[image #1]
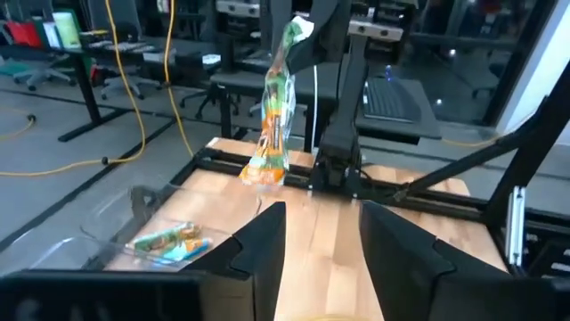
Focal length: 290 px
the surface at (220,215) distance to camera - 0.63 m.
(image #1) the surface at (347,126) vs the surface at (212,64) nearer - The surface at (347,126).
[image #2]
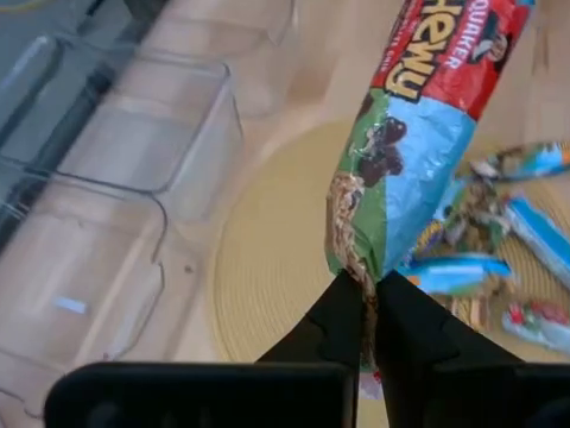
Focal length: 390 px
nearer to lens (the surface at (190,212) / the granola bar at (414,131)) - The granola bar at (414,131).
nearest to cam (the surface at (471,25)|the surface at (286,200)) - The surface at (471,25).
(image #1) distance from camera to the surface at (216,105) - 3.49 m.
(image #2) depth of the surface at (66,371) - 0.38 m.
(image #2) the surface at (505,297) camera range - 0.32 m.
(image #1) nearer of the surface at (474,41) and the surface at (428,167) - The surface at (428,167).
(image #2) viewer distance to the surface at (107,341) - 0.38 m.
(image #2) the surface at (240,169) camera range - 0.45 m.
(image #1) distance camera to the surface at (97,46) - 2.03 m.
